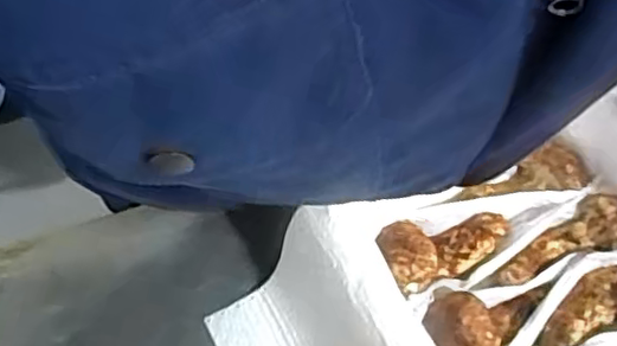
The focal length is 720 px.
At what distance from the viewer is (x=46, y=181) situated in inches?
54.59

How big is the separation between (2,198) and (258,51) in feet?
4.192

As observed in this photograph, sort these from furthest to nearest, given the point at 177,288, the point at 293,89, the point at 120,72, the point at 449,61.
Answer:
the point at 177,288, the point at 449,61, the point at 293,89, the point at 120,72

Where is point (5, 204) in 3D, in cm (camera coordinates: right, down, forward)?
(-56.5, 5.9, 133.2)

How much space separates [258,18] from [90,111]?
4.9 cm

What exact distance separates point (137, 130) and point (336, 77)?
57 mm

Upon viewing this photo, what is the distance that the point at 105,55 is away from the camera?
0.545 feet

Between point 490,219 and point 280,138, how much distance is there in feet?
0.988

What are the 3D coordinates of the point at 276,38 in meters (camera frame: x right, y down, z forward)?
(-0.008, -0.035, 0.186)

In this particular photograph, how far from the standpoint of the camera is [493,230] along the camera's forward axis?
1.570 ft

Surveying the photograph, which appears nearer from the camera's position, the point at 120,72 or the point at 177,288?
the point at 120,72

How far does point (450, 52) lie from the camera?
0.219 meters

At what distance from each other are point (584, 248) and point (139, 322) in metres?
0.310

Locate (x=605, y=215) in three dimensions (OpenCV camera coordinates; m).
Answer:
(0.192, 0.027, 0.468)

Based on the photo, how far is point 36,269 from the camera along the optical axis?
0.522 meters

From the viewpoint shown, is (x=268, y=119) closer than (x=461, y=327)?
Yes

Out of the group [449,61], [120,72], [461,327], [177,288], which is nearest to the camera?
[120,72]

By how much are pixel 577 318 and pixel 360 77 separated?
316mm

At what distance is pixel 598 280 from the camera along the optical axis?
46.6 centimetres

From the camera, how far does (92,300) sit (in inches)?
20.43

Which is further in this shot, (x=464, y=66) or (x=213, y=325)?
(x=213, y=325)

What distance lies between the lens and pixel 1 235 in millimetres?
1318

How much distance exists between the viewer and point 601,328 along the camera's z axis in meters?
0.450
